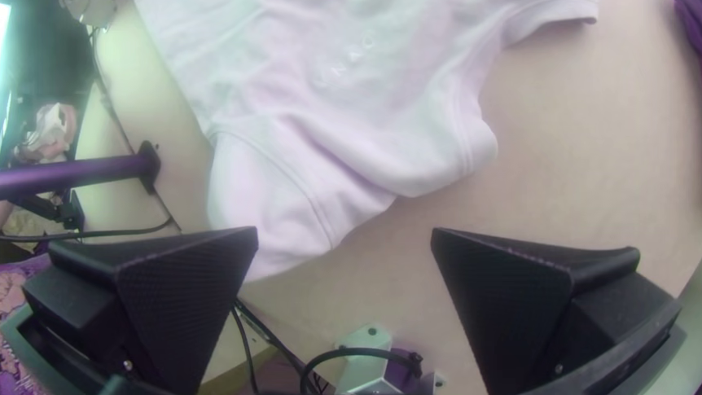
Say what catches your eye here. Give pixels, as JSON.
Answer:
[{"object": "shirt", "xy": [282, 189]}]

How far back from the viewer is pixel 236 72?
0.22 m

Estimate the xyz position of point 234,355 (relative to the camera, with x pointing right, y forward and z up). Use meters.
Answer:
(-0.143, 0.290, -0.204)

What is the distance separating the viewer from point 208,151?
24.4 cm

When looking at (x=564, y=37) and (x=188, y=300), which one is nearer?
(x=188, y=300)

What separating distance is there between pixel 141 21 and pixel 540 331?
47.5cm

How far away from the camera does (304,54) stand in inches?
7.93

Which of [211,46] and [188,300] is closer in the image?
[188,300]

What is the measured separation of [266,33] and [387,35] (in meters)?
0.11

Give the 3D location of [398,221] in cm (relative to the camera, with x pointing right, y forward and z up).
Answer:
(3.6, 21.0, -1.8)

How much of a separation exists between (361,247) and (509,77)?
17.3 cm

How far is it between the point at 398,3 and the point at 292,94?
10.9cm

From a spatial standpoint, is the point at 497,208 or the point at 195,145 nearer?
the point at 497,208

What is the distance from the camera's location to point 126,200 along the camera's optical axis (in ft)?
1.00

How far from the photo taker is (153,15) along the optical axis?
239 millimetres

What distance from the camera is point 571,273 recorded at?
4.2 centimetres

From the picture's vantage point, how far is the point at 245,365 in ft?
0.95

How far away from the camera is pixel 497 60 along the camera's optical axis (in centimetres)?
16.7
